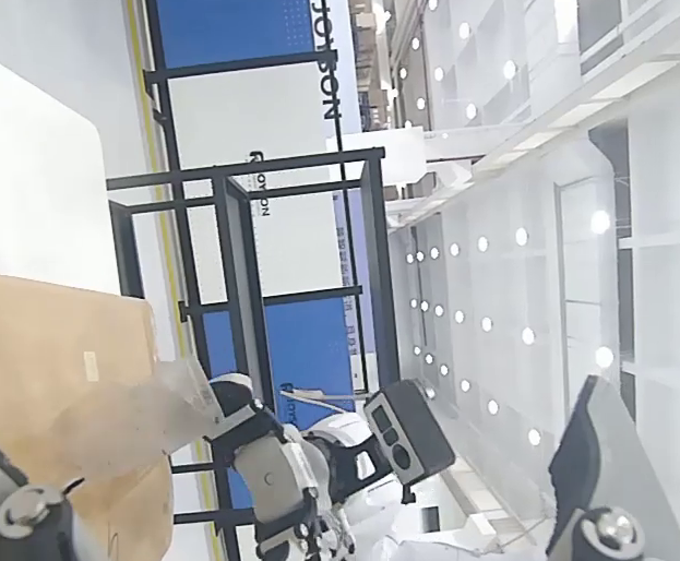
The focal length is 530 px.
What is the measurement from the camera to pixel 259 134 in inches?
132.20

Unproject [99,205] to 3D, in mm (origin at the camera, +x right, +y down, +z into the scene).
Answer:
(-361, -112, 800)

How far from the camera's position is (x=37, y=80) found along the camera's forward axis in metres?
1.95

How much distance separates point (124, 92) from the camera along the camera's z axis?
295.7 centimetres

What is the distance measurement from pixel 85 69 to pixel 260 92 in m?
1.14

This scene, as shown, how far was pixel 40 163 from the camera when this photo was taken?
63.3 centimetres

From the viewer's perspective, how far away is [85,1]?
253.1 cm

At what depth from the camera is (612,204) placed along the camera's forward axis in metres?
4.77

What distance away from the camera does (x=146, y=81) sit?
130.55 inches

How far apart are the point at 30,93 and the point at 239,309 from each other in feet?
2.01

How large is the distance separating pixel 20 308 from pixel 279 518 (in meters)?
0.21

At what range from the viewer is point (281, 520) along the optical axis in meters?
0.34

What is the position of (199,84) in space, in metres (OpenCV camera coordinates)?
(-0.857, -1.182, 3.343)

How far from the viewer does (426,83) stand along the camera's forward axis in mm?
5988

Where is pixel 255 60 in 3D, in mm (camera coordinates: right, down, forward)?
(-502, -1301, 3306)

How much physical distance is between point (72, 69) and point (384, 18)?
169.06 inches
